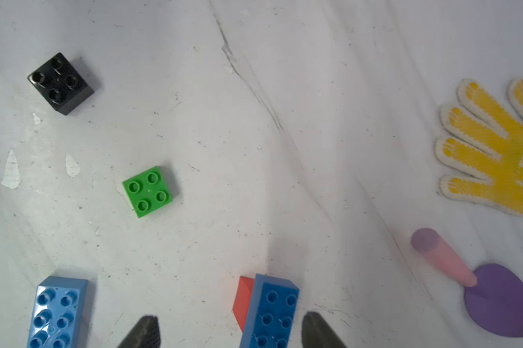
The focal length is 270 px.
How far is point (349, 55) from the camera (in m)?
0.283
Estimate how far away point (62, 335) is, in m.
0.215
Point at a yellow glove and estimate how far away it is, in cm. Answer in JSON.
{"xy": [512, 154], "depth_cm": 31.7}
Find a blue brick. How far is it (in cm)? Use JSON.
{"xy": [269, 323], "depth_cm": 20.4}
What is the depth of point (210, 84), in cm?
25.5
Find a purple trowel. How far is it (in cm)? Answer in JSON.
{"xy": [496, 295], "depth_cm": 31.2}
